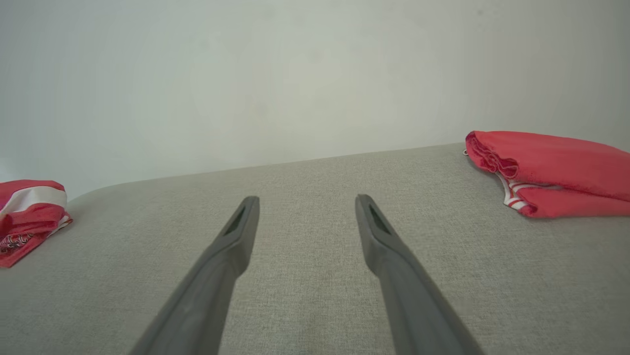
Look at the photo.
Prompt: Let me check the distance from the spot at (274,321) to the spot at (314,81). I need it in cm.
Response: 50.6 centimetres.

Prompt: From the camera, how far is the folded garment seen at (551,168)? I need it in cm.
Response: 24.2 centimetres.

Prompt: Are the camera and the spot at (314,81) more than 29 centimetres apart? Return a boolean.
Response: True

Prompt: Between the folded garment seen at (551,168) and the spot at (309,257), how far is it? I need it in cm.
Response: 26.6 centimetres.

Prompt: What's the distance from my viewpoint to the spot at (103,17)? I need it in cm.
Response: 54.2 centimetres.

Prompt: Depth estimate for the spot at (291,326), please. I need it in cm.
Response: 18.7 centimetres.

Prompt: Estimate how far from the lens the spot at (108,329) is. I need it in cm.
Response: 21.4 centimetres.

